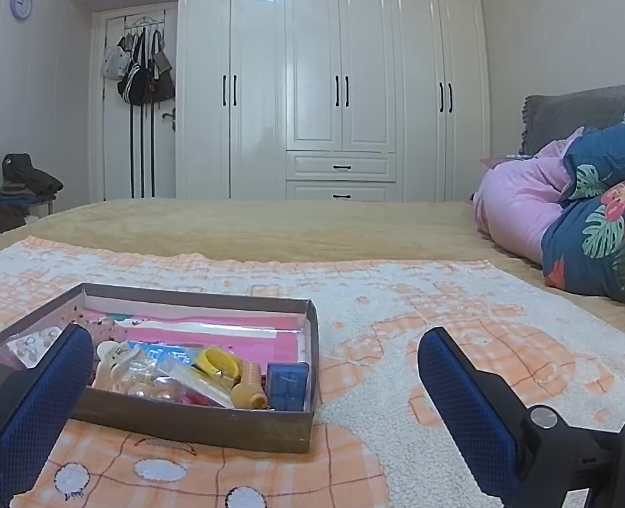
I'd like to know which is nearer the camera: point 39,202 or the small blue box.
the small blue box
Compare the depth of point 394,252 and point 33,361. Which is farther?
point 394,252
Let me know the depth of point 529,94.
220.4cm
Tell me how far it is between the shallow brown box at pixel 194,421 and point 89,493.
9.3cm
